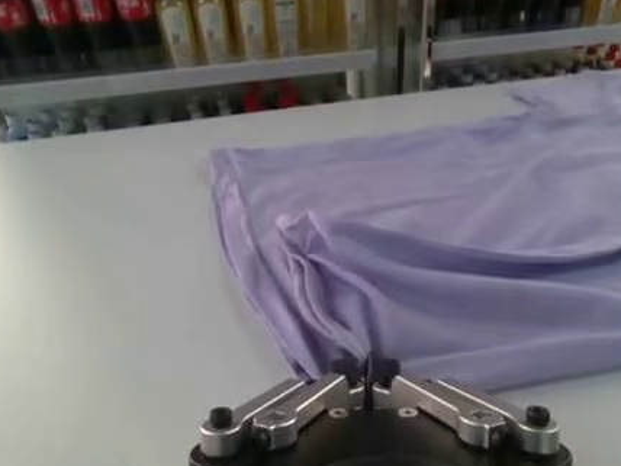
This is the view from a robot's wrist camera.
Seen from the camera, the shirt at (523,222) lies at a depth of thirteen inches.
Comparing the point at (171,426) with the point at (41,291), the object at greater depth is the point at (41,291).
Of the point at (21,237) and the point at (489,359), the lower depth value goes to the point at (489,359).
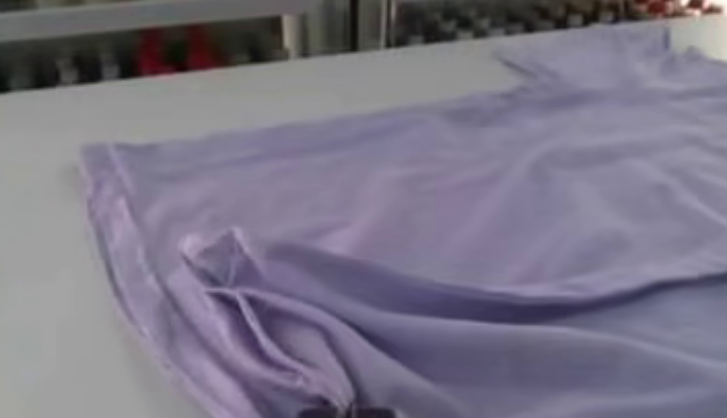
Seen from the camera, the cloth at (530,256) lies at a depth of thirteen inches.
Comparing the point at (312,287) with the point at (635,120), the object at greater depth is the point at (635,120).
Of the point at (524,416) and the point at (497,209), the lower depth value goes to the point at (524,416).
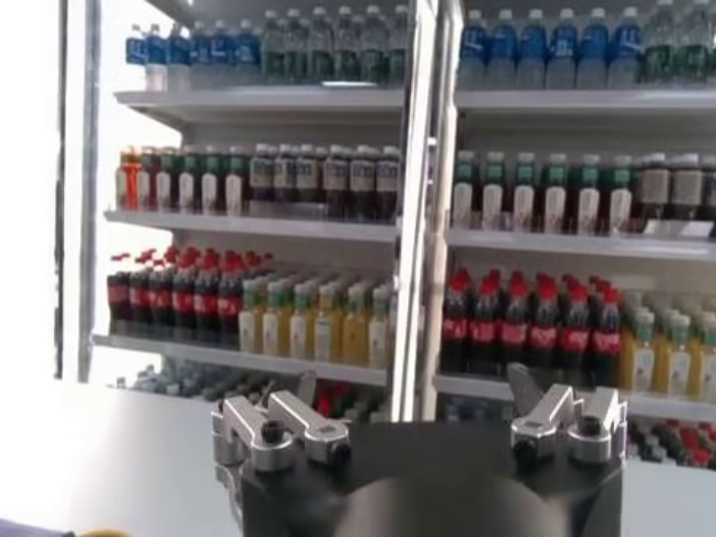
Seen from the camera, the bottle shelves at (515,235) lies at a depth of forty-four inches.
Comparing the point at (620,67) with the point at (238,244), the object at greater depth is the point at (238,244).
